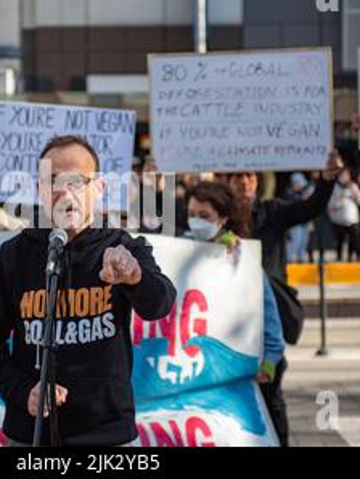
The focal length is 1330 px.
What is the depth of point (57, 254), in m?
3.72
